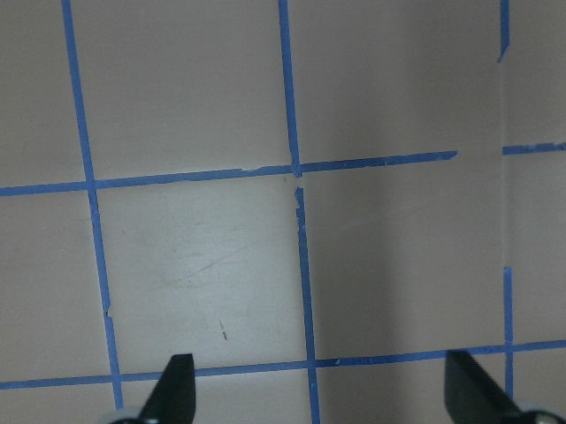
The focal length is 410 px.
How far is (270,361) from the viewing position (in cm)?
49.8

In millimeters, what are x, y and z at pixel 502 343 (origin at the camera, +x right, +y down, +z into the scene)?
(262, 156, 494)

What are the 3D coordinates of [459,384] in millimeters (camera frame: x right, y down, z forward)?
(56, 56, 133)

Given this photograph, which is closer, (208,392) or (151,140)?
(151,140)

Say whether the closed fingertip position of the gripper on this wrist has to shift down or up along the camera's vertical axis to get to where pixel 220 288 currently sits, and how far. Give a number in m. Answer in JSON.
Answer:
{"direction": "down", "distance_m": 0.032}

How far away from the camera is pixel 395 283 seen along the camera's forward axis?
1.595ft

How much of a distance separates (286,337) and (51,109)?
0.378 meters

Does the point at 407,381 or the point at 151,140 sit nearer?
the point at 151,140

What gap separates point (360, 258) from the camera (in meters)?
0.483

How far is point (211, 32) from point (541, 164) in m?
0.402

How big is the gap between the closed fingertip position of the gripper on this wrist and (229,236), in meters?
0.331

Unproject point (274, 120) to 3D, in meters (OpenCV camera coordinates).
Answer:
(-0.012, -0.106, 0.464)

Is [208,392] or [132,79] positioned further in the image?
[208,392]

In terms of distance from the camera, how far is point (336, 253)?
48.2 cm

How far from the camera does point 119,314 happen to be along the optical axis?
1.613 feet

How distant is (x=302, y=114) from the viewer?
0.464m

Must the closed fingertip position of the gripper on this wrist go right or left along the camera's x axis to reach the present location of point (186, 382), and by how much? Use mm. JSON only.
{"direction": "left", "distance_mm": 45}

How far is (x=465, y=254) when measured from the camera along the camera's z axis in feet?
1.579

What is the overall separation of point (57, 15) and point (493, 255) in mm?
563

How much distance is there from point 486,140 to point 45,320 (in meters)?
0.559

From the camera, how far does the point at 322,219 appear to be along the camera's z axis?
0.478 metres

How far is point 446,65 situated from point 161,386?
0.453 meters

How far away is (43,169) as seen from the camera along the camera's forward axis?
470 mm

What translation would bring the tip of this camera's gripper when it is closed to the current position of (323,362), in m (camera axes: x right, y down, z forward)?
(0.034, 0.124, 0.338)

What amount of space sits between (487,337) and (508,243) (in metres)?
0.117
